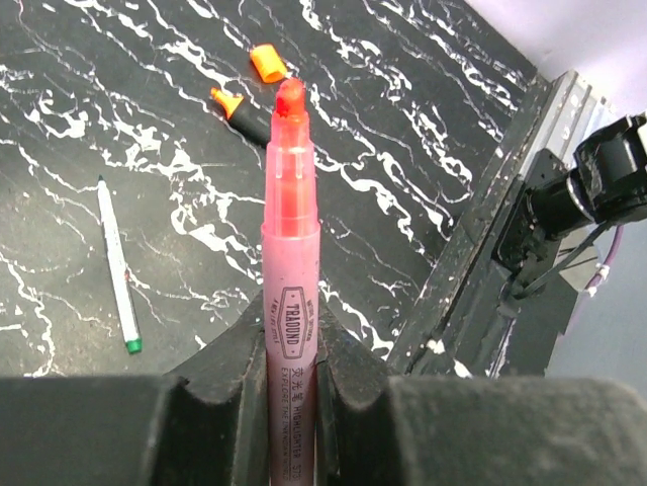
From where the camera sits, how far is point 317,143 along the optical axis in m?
0.428

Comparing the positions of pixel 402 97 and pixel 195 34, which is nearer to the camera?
pixel 195 34

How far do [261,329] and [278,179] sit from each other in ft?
0.143

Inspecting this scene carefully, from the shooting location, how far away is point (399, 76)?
51.4cm

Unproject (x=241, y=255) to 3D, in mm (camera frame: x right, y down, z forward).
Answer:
(-67, 10, 353)

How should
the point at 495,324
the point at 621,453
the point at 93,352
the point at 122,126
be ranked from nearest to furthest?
1. the point at 621,453
2. the point at 93,352
3. the point at 122,126
4. the point at 495,324

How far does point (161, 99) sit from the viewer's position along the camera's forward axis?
14.58 inches

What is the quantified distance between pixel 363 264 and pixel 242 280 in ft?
0.380

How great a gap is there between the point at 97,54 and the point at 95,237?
166 millimetres

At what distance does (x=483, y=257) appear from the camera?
0.473 metres

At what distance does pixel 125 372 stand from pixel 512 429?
305mm

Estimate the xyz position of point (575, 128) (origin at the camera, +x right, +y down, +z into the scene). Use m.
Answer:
(0.354, -0.162, 0.633)

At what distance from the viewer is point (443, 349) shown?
1.353 ft

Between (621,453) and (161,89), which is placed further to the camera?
(161,89)

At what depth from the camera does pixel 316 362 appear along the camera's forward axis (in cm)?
9.1

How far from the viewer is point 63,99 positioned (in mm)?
333

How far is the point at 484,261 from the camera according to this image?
0.471 meters

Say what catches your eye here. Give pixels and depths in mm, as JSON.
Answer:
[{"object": "white pen", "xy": [116, 265], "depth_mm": 306}, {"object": "slim pink pen", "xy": [291, 233], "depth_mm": 80}, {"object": "orange cap", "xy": [267, 63], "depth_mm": 420}, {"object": "short black marker", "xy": [242, 111], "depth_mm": 384}]
